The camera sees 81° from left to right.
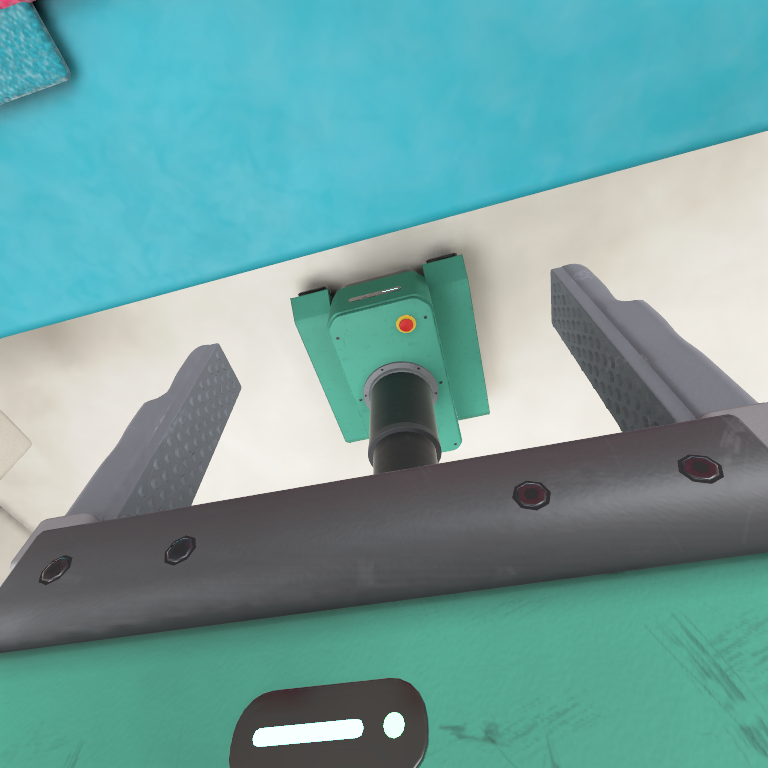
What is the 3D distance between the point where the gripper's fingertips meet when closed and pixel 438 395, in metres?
1.044

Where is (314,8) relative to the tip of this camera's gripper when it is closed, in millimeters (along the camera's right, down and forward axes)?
(-55, -283, 205)

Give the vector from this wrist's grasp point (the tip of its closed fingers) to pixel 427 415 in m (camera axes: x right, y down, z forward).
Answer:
(0.098, 0.089, 0.856)

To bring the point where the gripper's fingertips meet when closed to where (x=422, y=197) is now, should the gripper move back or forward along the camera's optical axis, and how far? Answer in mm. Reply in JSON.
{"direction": "forward", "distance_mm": 288}

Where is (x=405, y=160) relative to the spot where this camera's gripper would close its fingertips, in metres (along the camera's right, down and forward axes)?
(0.021, -0.193, 0.269)

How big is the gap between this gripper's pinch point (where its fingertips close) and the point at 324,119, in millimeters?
337

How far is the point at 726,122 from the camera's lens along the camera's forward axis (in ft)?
1.329

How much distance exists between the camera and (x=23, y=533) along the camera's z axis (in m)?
1.850

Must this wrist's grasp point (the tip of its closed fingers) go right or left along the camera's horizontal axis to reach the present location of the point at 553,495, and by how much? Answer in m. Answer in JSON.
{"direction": "right", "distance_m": 0.022}

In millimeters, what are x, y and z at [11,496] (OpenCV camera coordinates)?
(-1463, 442, 1753)

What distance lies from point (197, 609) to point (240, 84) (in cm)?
44.8

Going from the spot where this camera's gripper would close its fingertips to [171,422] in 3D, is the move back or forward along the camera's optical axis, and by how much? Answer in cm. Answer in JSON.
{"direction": "back", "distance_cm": 3.3}

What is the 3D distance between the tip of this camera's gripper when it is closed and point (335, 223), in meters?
0.339

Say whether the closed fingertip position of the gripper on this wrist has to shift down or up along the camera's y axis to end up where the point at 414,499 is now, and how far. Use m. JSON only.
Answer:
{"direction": "down", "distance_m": 0.034}

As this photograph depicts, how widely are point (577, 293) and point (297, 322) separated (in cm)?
109.9

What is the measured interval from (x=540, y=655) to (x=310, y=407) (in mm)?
1489

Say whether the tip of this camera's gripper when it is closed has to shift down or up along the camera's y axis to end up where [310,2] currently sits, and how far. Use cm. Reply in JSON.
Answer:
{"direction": "up", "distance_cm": 28.6}

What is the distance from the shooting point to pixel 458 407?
1346 mm

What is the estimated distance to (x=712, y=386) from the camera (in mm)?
83

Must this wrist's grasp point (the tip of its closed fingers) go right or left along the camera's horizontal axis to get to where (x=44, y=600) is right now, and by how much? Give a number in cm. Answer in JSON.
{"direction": "left", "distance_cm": 4.8}
